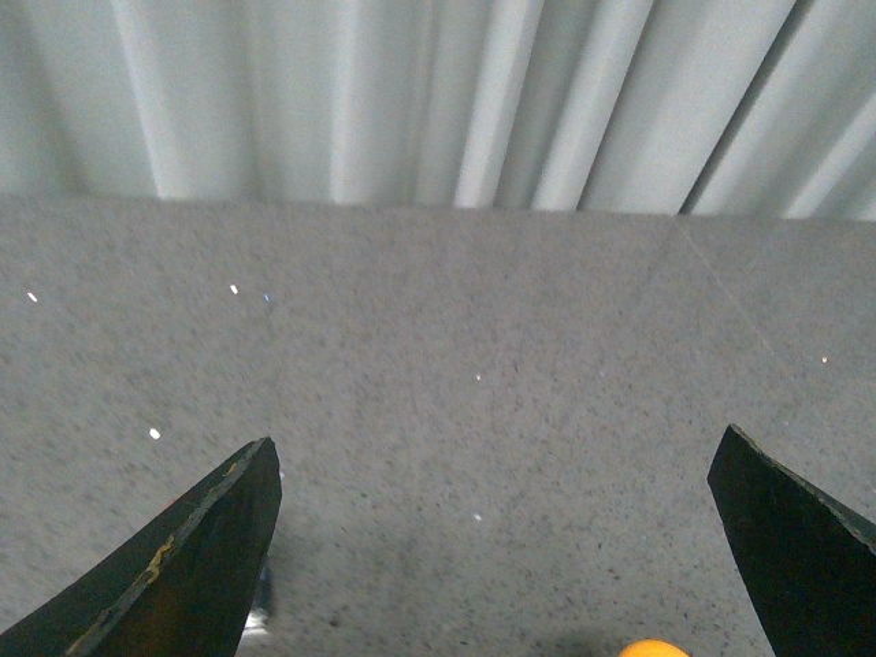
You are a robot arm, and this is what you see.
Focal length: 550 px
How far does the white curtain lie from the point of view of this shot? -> Approx. 49.5 centimetres.
